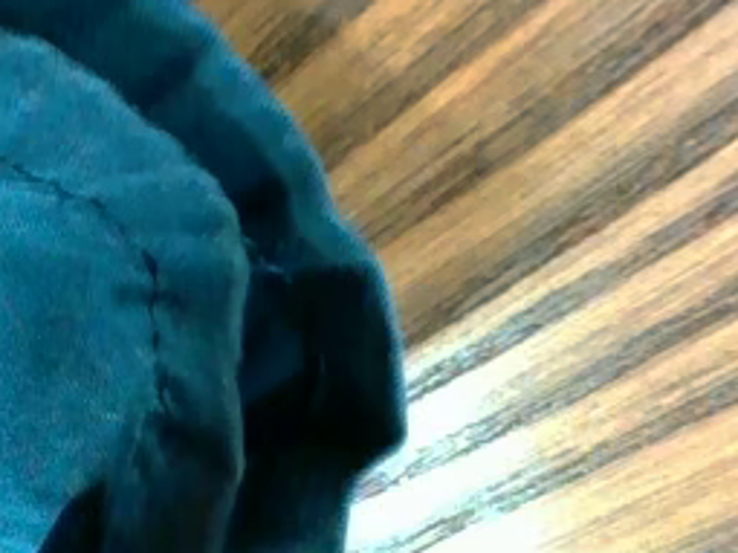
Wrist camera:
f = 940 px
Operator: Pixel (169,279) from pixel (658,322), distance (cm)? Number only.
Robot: 3.8
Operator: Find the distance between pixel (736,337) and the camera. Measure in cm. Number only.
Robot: 8.1
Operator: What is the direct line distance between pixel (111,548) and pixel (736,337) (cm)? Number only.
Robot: 5.1
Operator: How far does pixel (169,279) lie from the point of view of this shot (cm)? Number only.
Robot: 6.9
